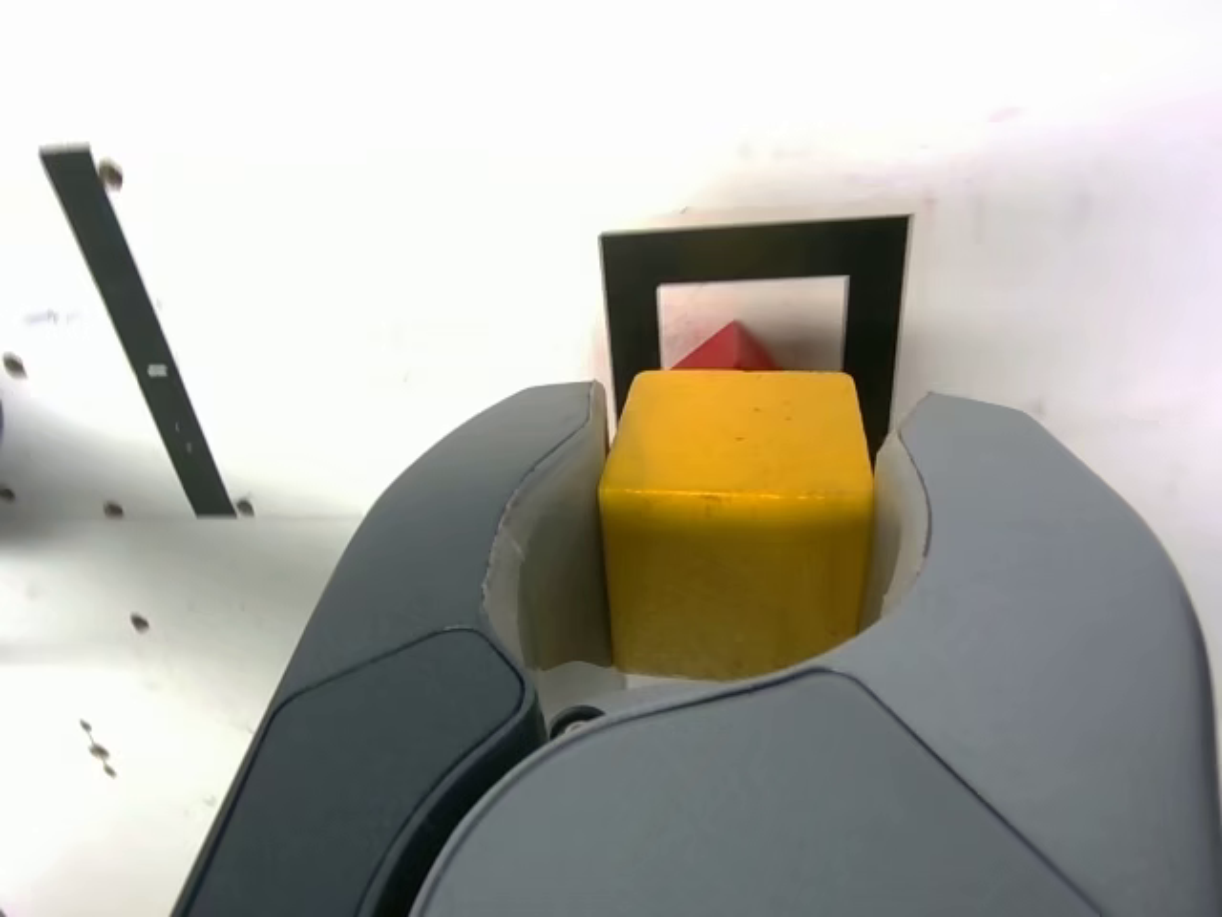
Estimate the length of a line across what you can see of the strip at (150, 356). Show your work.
Physical span ≈ 14.7 cm
Edge pixels: (62, 148), (217, 514)
Span in the image = √((217 - 62)² + (514 - 148)²) = 397 px
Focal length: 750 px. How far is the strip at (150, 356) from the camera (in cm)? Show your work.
Distance = focal length × physical span / span in the image = 750 × 14.7 / 397 = 27.8 cm
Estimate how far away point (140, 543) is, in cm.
33.6
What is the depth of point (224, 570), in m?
0.337
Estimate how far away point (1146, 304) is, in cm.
23.2
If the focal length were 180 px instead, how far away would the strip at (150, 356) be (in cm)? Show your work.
Distance = focal length × physical span / span in the image = 180 × 14.7 / 397 = 6.7 cm
